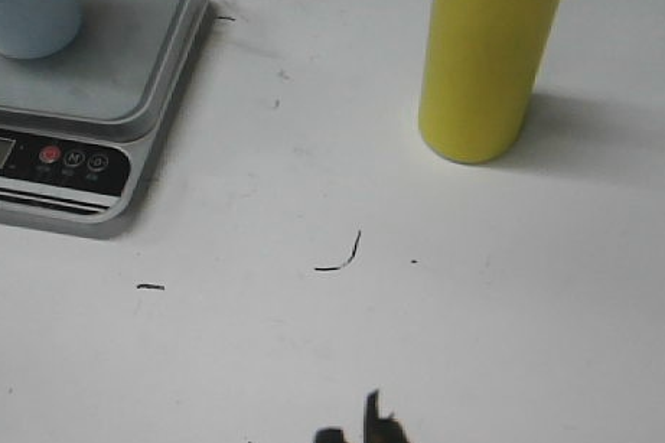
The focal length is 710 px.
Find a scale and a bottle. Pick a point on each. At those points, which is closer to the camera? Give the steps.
Scale: at (52, 137), depth ≈ 41.7 cm
Bottle: at (494, 3), depth ≈ 32.3 cm
Depths: 32.3 < 41.7
Closer: bottle
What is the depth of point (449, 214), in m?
0.415
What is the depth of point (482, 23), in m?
0.335
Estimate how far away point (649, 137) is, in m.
0.441
